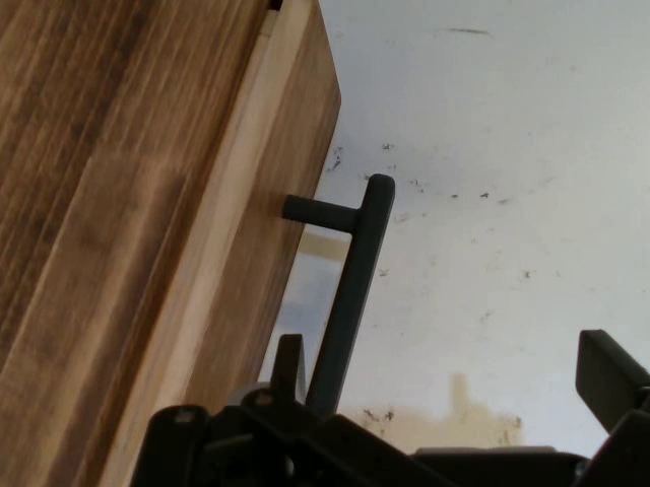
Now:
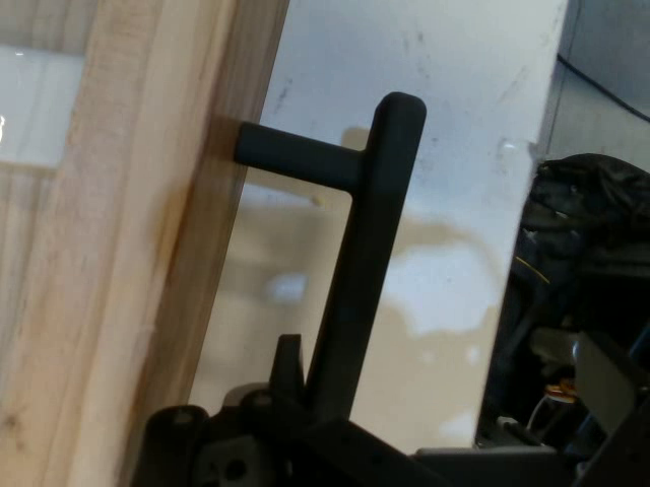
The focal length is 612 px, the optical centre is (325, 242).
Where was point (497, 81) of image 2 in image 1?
out of view
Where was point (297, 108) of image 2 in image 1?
out of view
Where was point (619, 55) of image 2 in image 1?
out of view
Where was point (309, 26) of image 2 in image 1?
out of view
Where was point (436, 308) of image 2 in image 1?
out of view
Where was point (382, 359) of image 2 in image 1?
out of view
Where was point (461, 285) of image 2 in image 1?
out of view
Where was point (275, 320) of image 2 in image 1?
out of view
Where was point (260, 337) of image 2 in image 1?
out of view
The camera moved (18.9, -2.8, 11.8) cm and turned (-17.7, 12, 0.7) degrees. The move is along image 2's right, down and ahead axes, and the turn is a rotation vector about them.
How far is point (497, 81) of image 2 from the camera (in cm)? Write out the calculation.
Match in image 1: out of view, so can't triangulate
Estimated depth ≈ 26.0 cm
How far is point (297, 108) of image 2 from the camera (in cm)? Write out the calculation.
Match in image 1: out of view, so can't triangulate
Estimated depth ≈ 25.6 cm
